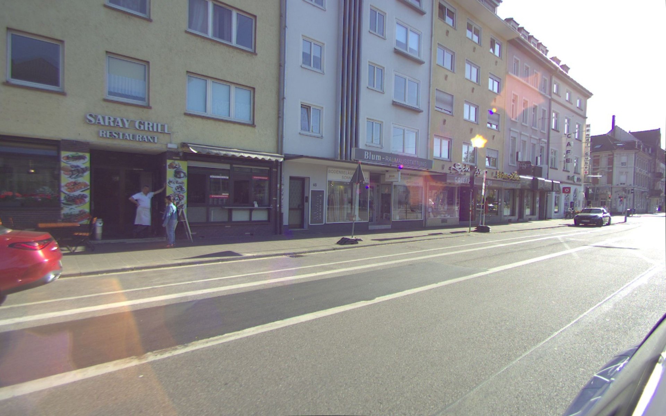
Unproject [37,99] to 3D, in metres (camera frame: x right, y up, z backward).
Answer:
(-7.90, 2.74, -9.35)

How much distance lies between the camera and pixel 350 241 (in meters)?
12.6

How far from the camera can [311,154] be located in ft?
49.9

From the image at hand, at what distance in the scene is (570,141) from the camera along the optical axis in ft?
117

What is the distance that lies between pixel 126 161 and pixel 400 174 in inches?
466

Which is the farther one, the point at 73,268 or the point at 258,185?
the point at 258,185

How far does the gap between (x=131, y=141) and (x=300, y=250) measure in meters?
6.22

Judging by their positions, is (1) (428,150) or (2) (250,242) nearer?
(2) (250,242)

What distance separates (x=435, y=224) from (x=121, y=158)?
56.0 ft

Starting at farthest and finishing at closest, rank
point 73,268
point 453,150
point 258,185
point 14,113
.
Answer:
point 453,150 > point 258,185 > point 14,113 > point 73,268

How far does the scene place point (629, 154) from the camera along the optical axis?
61571mm

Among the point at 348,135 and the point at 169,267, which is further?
the point at 348,135

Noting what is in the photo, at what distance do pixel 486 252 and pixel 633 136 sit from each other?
8781 centimetres

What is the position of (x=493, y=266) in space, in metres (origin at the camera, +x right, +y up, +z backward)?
(4.01, -1.47, -8.40)

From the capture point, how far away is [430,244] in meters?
13.0

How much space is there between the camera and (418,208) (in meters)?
20.8

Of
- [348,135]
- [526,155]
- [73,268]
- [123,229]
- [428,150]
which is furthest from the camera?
[526,155]

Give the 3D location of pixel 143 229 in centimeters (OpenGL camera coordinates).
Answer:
(-704, -94, -1311)

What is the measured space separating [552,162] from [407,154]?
25256 millimetres

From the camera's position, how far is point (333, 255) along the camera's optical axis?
33.2 ft

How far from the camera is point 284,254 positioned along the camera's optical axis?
33.6 ft

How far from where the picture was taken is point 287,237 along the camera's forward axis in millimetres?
13232

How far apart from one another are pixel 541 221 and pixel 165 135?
2891cm
